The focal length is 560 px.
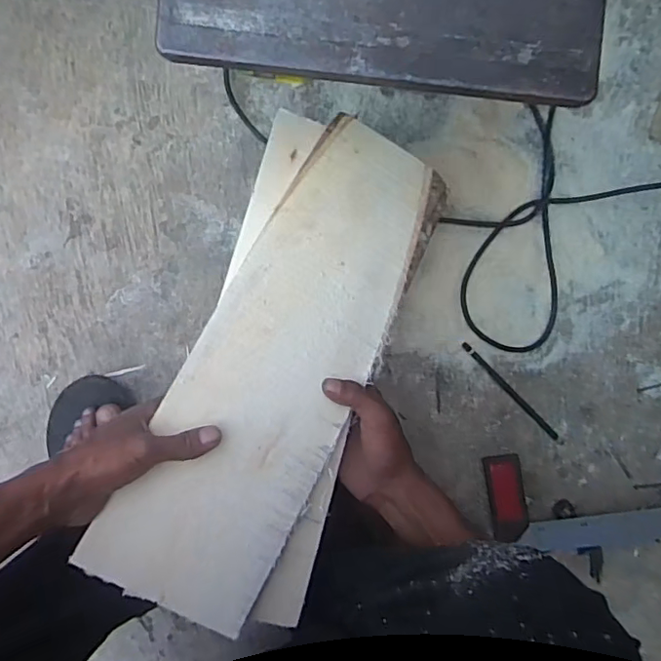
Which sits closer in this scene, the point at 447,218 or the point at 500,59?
the point at 500,59

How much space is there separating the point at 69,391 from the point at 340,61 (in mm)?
455

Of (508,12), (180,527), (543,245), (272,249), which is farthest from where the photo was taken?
(543,245)

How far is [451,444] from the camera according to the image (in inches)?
26.26

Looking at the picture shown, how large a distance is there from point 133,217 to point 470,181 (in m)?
0.393

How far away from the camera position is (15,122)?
63.8 centimetres

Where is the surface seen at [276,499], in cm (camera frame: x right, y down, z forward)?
(-4.7, 14.7, 48.5)

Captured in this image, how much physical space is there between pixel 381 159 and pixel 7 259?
444 mm

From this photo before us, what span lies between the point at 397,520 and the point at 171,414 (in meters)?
0.222

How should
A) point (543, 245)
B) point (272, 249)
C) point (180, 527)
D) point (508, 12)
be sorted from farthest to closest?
1. point (543, 245)
2. point (272, 249)
3. point (180, 527)
4. point (508, 12)

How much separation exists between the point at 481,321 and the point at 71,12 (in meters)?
0.588

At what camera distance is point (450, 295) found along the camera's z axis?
656mm

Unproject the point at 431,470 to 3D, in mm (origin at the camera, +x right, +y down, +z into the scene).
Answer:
(120, 167, 665)

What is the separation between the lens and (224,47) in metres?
0.407

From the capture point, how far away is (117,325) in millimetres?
655

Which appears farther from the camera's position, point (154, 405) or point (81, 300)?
point (81, 300)

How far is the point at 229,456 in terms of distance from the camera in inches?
19.01

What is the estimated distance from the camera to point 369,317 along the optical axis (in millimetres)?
525

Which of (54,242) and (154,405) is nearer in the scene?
(154,405)

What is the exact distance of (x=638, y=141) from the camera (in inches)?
25.90

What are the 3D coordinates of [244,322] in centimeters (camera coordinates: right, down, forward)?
(-7.7, -0.7, 49.9)

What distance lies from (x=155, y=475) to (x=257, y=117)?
1.373ft

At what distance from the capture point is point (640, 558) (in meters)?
0.659
